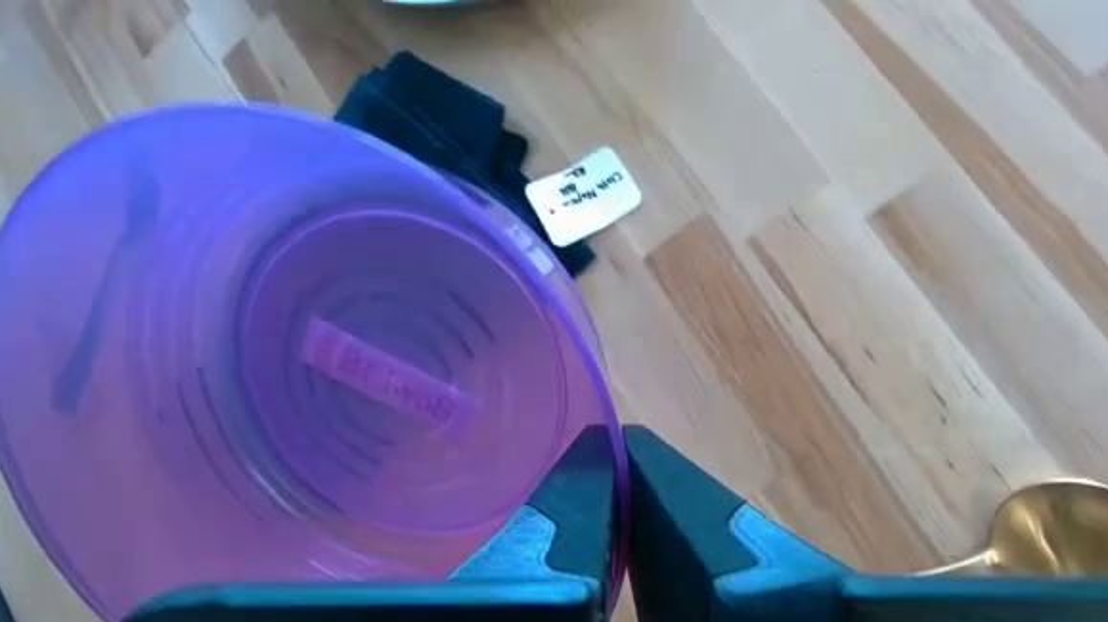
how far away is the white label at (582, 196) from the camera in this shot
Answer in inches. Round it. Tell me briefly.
The white label at (582, 196) appears at a camera distance of 12 inches.
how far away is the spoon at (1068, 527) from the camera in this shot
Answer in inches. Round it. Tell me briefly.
The spoon at (1068, 527) appears at a camera distance of 10 inches.
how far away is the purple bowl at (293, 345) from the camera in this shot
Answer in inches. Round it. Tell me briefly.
The purple bowl at (293, 345) appears at a camera distance of 5 inches.
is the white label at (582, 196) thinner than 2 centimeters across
nope
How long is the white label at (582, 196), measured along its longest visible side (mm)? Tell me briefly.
The maximum extent of the white label at (582, 196) is roughly 49 millimeters.
